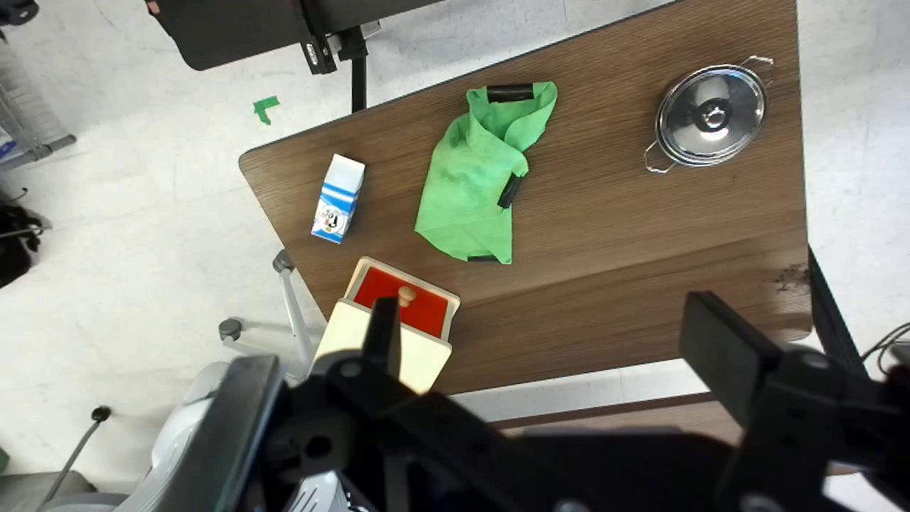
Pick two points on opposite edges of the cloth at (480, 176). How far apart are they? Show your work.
Real size ≈ 20.6 cm
Opposite edges: (458, 258), (501, 102)
Apparent size = √((501 - 458)² + (258 - 102)²) = 162 px
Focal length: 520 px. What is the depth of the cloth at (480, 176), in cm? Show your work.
Distance = focal length × real size / apparent size = 520 × 20.6 / 162 = 66.1 cm
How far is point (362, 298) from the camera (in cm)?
66.6
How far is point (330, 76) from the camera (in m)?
1.288
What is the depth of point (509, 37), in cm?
116.4
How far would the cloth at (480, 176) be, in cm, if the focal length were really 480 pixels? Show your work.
Distance = focal length × real size / apparent size = 480 × 20.6 / 162 = 61.0 cm
